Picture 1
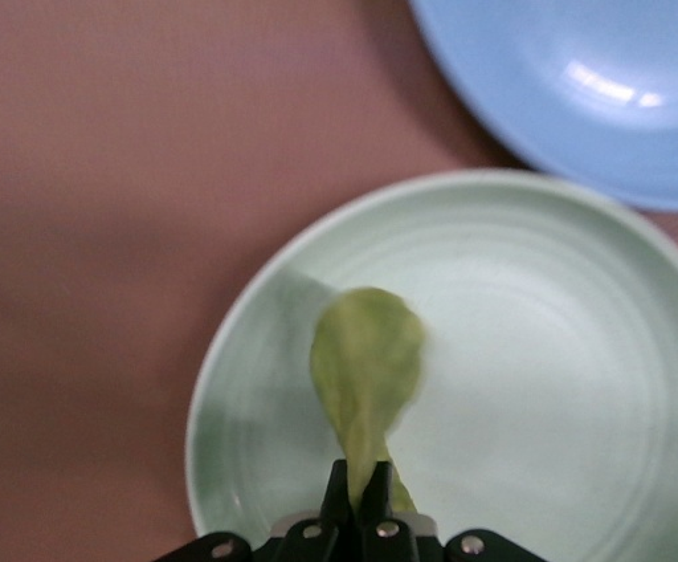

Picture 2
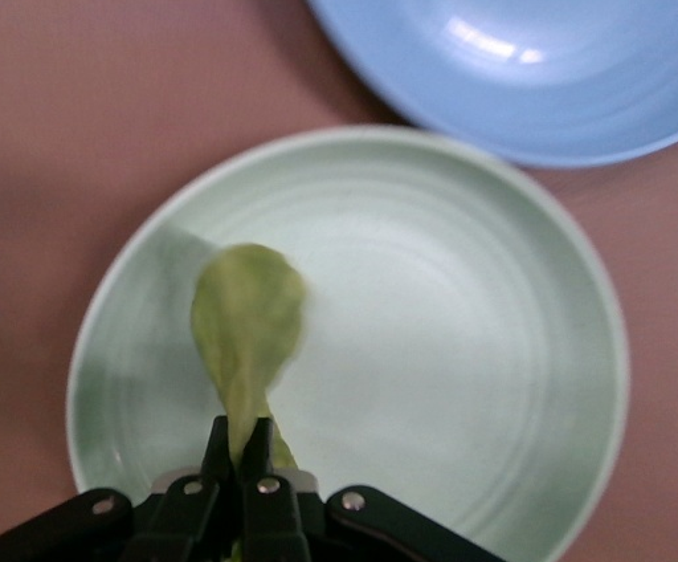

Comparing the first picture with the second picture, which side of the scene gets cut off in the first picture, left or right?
right
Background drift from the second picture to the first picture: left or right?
right
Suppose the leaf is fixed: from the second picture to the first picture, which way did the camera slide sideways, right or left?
left
